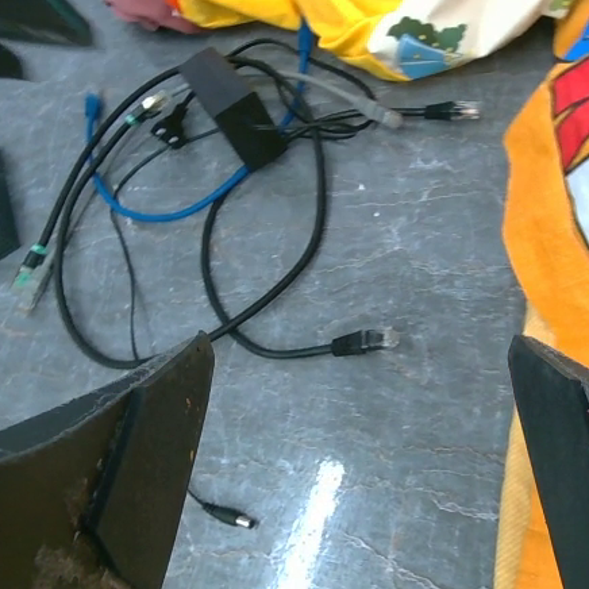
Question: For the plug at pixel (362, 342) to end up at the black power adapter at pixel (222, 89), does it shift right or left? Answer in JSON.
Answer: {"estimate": "left"}

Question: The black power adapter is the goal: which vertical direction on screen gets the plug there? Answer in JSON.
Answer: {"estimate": "up"}

